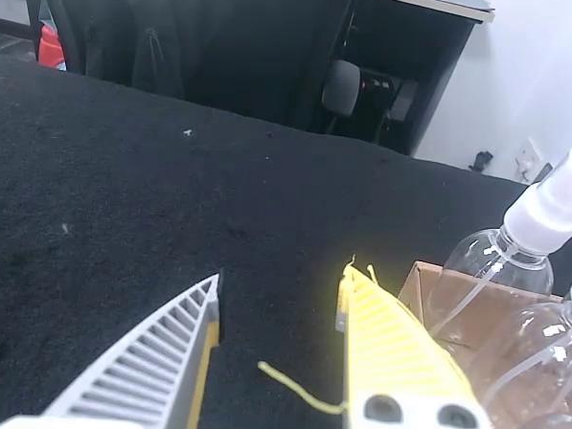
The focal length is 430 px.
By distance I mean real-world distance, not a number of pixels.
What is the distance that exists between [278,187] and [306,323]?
0.166 meters

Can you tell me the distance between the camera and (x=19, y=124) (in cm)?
44.2

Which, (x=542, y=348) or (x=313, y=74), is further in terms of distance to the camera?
(x=313, y=74)

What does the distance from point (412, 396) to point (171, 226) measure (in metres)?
0.316

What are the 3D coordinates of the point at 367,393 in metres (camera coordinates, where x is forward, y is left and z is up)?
(0.083, -0.015, -0.034)

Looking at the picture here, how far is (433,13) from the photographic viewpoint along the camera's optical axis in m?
1.527

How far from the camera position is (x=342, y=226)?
420 millimetres

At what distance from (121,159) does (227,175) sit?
10.7 cm

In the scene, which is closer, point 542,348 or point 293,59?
point 542,348

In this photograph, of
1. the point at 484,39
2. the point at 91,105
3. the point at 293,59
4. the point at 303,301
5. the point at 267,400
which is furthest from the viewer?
the point at 484,39

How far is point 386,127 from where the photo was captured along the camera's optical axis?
187.6 centimetres

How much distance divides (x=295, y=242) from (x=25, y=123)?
0.311 meters

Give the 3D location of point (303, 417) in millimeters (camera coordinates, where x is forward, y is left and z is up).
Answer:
(269, -10, -124)

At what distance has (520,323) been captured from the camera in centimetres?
18.1

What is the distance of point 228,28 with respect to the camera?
0.633 m

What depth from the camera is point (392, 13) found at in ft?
5.010

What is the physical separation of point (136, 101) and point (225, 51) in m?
0.194

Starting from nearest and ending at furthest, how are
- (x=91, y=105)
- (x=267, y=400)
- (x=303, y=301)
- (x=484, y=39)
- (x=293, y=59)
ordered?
(x=267, y=400) < (x=303, y=301) < (x=91, y=105) < (x=293, y=59) < (x=484, y=39)

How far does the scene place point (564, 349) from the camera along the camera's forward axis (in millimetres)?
162

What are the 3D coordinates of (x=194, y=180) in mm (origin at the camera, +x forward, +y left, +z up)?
(428, 91, 34)

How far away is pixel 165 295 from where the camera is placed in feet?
1.032

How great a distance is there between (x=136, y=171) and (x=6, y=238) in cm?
13.2

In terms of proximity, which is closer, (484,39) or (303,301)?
(303,301)
